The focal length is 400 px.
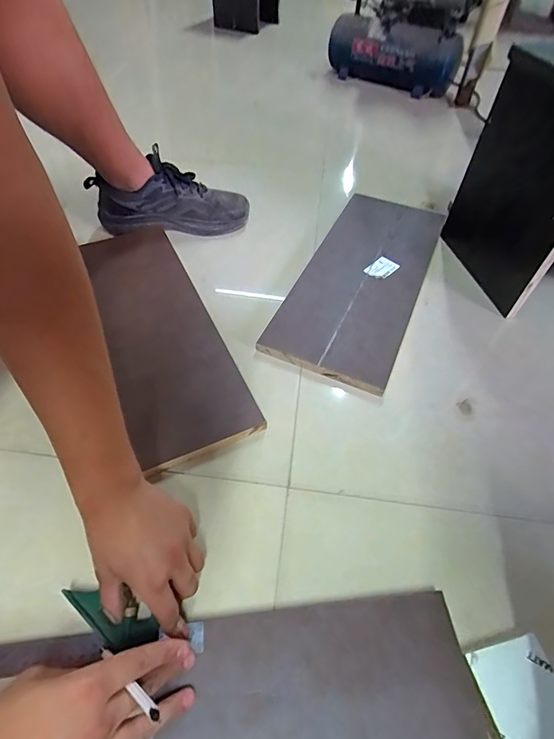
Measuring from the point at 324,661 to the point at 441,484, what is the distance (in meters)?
0.238

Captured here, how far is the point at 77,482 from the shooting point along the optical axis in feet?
1.097

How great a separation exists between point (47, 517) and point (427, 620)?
1.387ft

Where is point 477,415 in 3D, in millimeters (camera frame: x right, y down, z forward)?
(277, 64, 555)

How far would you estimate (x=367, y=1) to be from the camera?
1270mm

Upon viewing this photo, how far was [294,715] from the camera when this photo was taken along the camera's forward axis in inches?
13.56

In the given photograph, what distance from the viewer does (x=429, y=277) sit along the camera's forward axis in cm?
73.9

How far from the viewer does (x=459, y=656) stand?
37.4 cm

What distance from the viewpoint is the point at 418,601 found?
40.5cm

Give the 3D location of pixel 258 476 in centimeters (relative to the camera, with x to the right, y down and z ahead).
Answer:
(-2.3, 13.3, 49.7)

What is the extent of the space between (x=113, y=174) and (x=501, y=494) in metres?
0.752

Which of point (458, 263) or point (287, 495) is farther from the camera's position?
point (458, 263)

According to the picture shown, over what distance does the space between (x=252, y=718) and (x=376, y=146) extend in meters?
1.265

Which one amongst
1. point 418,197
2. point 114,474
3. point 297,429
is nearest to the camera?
point 114,474

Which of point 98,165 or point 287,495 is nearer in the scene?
point 287,495

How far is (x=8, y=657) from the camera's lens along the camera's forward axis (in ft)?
1.202

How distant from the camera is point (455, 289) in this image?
2.378 ft

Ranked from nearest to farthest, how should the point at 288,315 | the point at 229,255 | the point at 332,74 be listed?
the point at 288,315, the point at 229,255, the point at 332,74

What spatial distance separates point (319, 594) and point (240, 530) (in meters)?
0.107

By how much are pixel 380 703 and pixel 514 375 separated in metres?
0.445

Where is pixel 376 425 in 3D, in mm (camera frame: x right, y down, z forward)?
(135, 77, 546)

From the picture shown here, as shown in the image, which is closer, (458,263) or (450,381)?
(450,381)

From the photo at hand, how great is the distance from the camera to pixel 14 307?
11.31 inches
